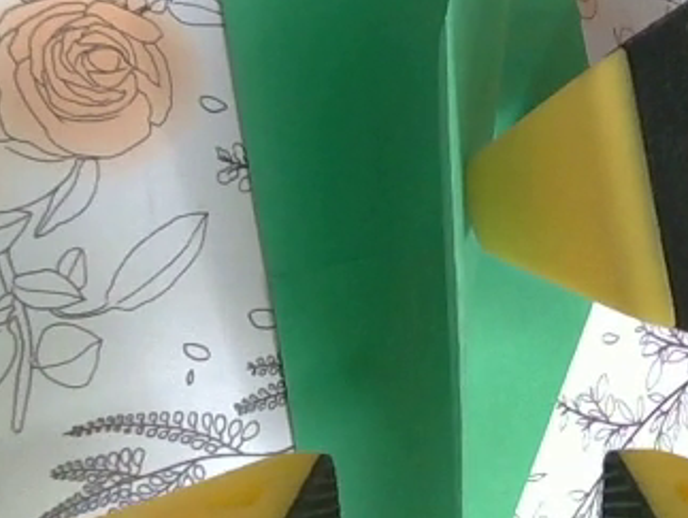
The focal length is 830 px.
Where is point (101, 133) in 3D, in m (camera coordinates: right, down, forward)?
(-0.037, -0.019, 0.131)

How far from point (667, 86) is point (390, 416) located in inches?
2.92

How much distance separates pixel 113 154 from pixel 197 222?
0.055ft

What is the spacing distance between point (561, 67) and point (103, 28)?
10.3 cm

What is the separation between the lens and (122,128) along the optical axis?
0.133 m

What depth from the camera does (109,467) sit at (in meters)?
0.129

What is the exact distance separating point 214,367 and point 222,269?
0.016 metres

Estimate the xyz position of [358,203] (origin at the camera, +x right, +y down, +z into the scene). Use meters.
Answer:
(0.003, -0.010, 0.149)

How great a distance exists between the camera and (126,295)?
13.2 centimetres

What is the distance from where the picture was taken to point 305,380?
145 mm

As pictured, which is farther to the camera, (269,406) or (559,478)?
(559,478)

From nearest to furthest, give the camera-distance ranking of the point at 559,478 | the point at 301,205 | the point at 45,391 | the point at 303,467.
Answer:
the point at 303,467, the point at 45,391, the point at 301,205, the point at 559,478

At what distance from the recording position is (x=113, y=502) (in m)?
0.129

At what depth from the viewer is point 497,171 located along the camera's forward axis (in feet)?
0.408

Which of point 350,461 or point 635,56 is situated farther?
point 350,461

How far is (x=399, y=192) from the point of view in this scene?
149 millimetres

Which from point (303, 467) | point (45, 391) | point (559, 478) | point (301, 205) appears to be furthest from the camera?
point (559, 478)

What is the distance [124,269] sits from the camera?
0.132 meters

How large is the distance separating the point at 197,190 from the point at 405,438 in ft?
0.176

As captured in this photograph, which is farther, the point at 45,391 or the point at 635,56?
the point at 45,391

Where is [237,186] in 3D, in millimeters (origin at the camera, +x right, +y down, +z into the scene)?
(-18, -12, 142)

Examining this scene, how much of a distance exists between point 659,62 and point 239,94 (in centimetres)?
7.3

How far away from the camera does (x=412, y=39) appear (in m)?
0.151
